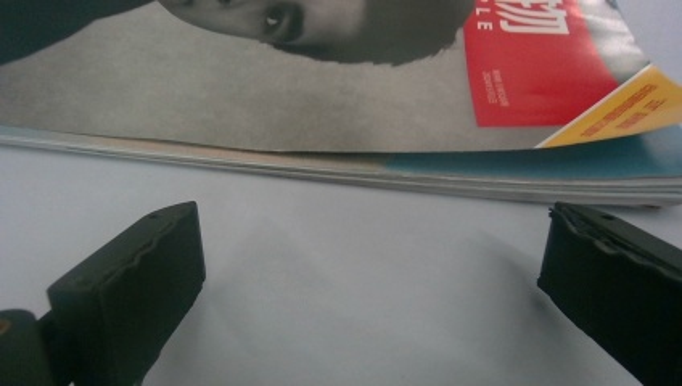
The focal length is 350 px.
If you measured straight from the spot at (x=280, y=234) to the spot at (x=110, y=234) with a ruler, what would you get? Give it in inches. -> 2.1
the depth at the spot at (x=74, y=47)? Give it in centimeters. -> 13.9
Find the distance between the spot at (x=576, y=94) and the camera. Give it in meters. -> 0.122
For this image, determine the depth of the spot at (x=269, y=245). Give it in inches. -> 4.1
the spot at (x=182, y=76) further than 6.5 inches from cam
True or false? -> False
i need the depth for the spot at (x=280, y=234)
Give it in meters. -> 0.106
